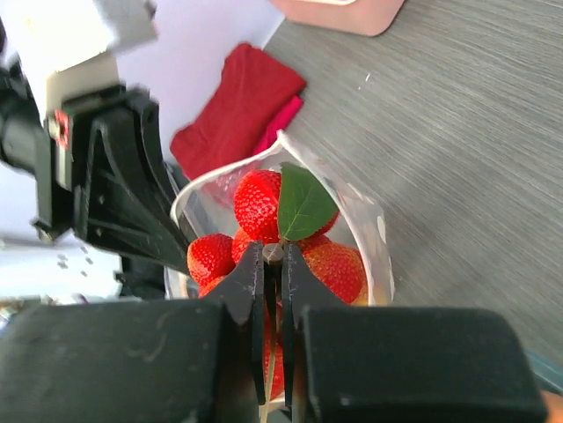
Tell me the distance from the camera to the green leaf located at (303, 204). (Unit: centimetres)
The depth is 15.7 centimeters.
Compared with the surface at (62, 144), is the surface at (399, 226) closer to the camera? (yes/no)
No
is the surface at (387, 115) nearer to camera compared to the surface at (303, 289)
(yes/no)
No
